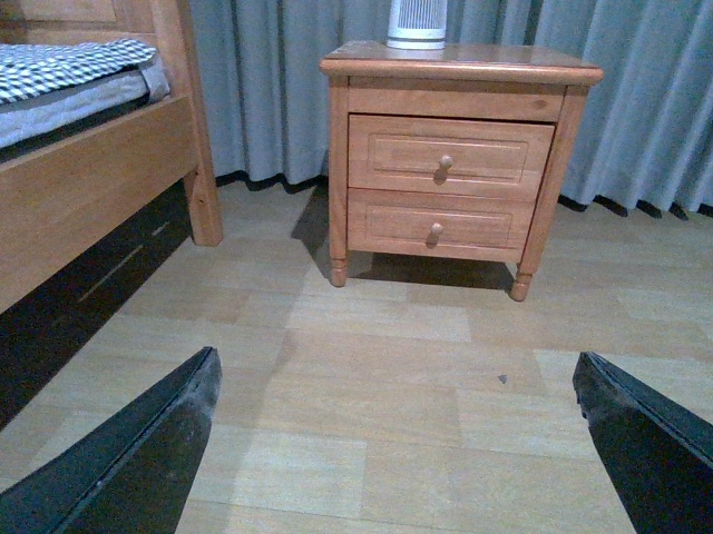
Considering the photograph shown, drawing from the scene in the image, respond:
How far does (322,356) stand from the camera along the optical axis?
830 millimetres

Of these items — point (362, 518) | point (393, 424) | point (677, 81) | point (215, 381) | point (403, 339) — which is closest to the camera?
point (215, 381)

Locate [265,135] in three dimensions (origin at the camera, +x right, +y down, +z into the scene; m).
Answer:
(-0.269, -0.412, 1.321)

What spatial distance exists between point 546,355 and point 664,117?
822 millimetres

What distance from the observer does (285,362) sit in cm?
81.3

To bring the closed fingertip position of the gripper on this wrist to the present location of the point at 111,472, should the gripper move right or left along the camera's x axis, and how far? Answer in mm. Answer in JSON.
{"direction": "left", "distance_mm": 44}

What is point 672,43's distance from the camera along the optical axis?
1107mm

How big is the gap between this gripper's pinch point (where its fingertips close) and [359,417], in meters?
0.641

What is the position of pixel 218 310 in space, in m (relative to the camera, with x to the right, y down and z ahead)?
(-0.292, 0.080, 0.946)

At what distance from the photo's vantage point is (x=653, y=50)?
43.85 inches

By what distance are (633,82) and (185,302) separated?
4.078 feet

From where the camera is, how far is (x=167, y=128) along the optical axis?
849 millimetres

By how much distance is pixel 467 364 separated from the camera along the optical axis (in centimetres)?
81.8

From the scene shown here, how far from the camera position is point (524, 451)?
25.87 inches

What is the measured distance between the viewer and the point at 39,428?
0.664 meters

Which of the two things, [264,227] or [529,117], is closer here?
[529,117]

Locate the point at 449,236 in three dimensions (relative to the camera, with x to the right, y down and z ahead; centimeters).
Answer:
(19.0, -7.5, 90.4)

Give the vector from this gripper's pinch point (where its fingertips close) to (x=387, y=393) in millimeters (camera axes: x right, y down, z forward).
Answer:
(44, 182, 652)

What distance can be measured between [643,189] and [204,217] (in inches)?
50.44

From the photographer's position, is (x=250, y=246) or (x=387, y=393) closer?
(x=387, y=393)

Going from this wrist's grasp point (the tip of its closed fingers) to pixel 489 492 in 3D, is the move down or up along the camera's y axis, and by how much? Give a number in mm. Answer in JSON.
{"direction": "down", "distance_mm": 277}

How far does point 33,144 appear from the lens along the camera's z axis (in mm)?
597

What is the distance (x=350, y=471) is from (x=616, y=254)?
0.952 m

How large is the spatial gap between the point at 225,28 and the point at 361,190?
0.687 metres

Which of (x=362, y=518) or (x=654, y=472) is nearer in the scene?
(x=654, y=472)

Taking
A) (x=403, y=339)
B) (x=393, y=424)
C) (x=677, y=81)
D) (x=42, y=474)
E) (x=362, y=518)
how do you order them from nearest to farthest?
1. (x=42, y=474)
2. (x=362, y=518)
3. (x=393, y=424)
4. (x=403, y=339)
5. (x=677, y=81)

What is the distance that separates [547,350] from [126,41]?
1.017 meters
